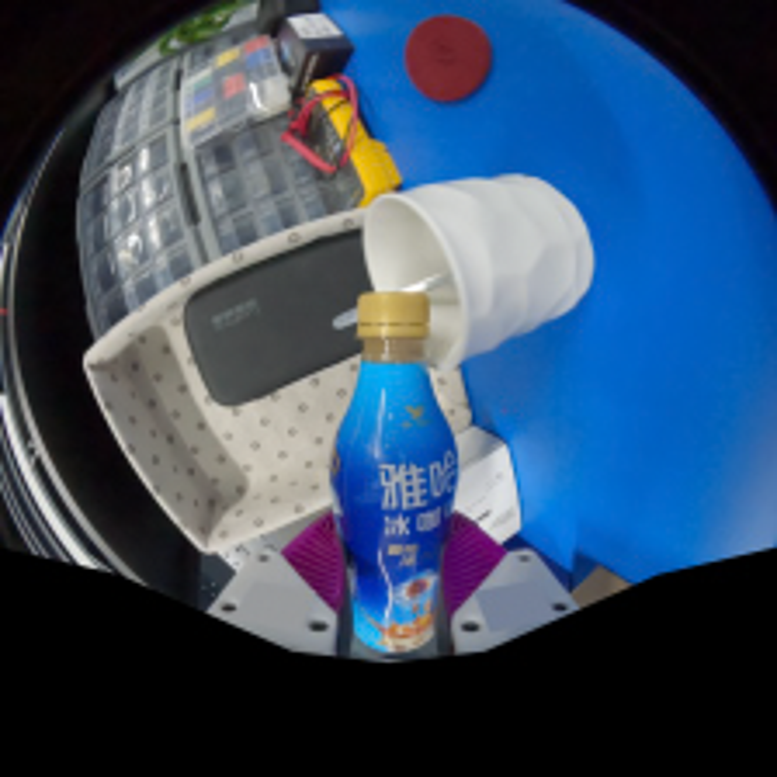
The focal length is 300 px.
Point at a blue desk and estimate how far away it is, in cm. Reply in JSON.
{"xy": [643, 348], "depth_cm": 11.6}
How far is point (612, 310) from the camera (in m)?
0.126
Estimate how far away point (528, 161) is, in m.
0.119
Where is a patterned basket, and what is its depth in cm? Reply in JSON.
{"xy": [175, 411], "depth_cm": 27.9}
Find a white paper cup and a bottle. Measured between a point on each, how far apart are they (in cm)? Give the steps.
White paper cup: at (487, 258), depth ~ 9.2 cm
Bottle: at (397, 487), depth ~ 9.6 cm
Gap across the image ~ 8.2 cm
Depth gap = 9.6 - 9.2 = 0.4 cm
Total distance = sqrt(gap across the image**2 + depth gap**2) = sqrt(8.2**2 + 0.4**2) = 8.2 cm
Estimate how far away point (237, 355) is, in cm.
22.6
